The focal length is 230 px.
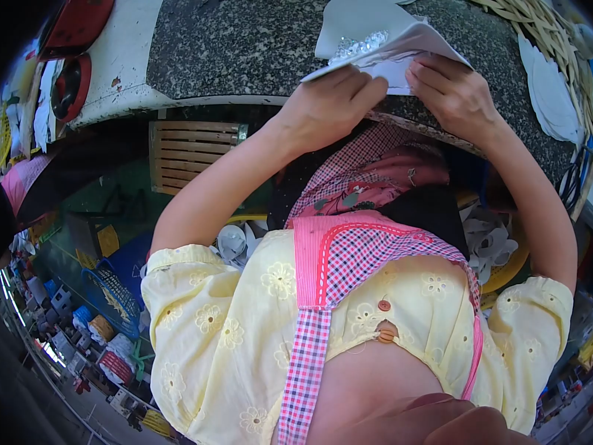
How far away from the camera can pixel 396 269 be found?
0.688ft

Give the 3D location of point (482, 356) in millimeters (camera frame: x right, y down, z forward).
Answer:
(170, 120, 127)

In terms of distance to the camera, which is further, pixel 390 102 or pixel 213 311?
pixel 390 102

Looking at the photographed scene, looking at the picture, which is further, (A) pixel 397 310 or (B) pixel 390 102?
(B) pixel 390 102

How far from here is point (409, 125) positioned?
0.848ft

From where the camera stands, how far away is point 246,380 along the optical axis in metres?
0.137

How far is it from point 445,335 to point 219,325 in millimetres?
196

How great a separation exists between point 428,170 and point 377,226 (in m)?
0.215

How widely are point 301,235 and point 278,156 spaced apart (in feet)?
0.266

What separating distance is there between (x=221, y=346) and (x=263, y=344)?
0.112 feet

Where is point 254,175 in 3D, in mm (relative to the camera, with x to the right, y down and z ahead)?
(-43, -48, 226)

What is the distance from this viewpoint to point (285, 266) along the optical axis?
204 millimetres

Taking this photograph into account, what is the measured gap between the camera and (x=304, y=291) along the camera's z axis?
18.3 cm

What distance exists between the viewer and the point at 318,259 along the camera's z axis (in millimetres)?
201

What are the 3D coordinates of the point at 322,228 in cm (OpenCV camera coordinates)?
(2.7, 0.6, 22.9)

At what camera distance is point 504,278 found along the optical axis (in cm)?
77.0

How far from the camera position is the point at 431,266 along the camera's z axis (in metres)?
0.188

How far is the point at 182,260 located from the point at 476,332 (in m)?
0.301

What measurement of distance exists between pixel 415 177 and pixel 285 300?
1.024ft

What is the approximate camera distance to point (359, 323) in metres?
0.182
